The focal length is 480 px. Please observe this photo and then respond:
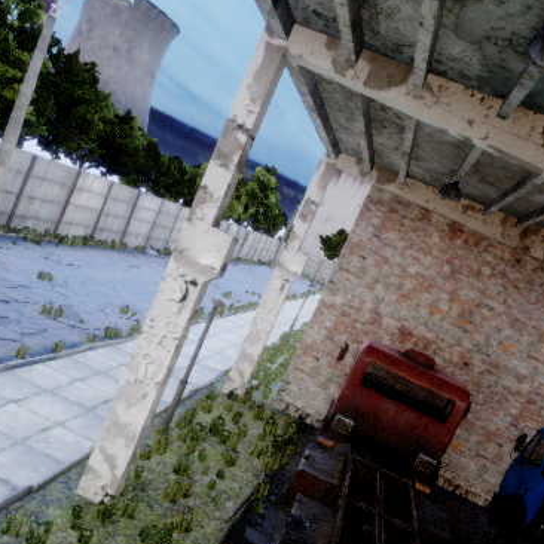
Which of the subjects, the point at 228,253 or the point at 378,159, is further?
the point at 378,159

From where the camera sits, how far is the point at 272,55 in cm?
734

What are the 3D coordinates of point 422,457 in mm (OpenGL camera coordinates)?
(3491, -4289, -10148)

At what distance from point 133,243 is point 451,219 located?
2475 centimetres

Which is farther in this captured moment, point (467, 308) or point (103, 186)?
point (103, 186)

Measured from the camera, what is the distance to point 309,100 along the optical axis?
9.57 meters

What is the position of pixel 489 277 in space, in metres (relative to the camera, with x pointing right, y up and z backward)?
(6.66, -0.17, -13.66)

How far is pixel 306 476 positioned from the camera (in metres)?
8.41

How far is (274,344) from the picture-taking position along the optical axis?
2289cm

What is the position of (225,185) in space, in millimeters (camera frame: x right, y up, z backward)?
(-618, 1235, -7491)

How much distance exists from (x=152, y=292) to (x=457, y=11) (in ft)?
67.7

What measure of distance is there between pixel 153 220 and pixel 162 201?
1454 millimetres

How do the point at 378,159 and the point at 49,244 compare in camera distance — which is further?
the point at 49,244

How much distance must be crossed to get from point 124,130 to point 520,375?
31.0m

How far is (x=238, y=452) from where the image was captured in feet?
37.2

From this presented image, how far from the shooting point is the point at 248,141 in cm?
753

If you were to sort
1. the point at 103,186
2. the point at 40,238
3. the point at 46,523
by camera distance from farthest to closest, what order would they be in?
1. the point at 103,186
2. the point at 40,238
3. the point at 46,523

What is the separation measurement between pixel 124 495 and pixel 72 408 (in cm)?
316

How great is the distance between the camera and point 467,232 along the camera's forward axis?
1385cm

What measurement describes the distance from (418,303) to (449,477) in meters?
5.68

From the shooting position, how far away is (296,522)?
22.1ft

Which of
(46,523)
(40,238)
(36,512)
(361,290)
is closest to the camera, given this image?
(46,523)

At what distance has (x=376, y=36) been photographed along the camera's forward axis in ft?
21.6
